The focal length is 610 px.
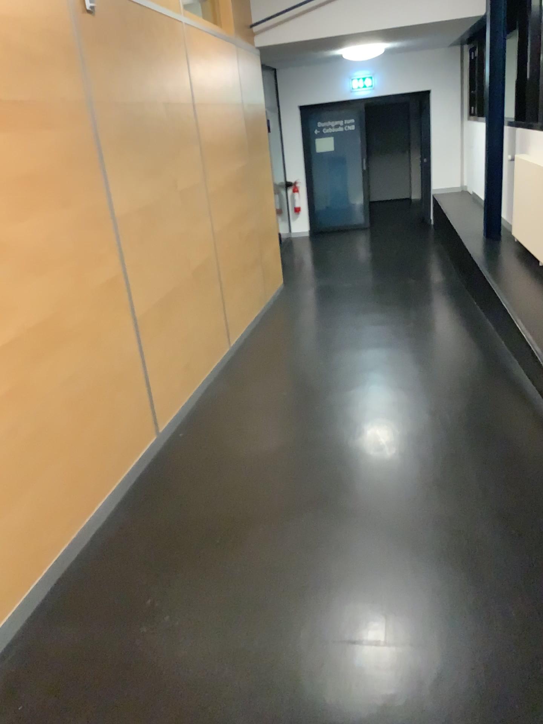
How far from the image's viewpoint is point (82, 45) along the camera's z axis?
2529 millimetres

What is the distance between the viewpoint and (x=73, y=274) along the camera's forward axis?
2.38 meters

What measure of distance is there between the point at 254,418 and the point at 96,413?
116 centimetres

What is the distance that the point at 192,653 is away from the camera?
179 cm

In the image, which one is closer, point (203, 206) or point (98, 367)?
point (98, 367)

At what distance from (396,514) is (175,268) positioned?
1.98m

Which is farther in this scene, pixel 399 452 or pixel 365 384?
pixel 365 384

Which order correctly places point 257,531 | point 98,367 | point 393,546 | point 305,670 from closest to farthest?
1. point 305,670
2. point 393,546
3. point 257,531
4. point 98,367

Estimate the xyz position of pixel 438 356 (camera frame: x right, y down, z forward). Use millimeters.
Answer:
(1169, 16, 4215)

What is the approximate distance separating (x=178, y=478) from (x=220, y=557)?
71cm

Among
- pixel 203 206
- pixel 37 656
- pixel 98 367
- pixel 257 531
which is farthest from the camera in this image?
pixel 203 206

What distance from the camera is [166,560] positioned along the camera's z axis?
2.24 meters

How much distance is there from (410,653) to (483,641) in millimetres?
216

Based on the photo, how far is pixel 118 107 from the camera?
290 centimetres

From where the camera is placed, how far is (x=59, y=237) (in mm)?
2287

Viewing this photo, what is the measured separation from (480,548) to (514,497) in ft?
1.27

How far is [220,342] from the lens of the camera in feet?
15.1

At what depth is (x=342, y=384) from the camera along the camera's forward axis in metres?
3.86

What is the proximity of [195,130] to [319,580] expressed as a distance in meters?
3.13

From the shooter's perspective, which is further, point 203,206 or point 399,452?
point 203,206

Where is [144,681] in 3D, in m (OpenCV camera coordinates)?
(-0.35, 0.92, 1.71)

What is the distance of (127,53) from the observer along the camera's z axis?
304cm

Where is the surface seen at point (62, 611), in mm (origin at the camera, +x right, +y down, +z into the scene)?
(-693, 856, 2020)
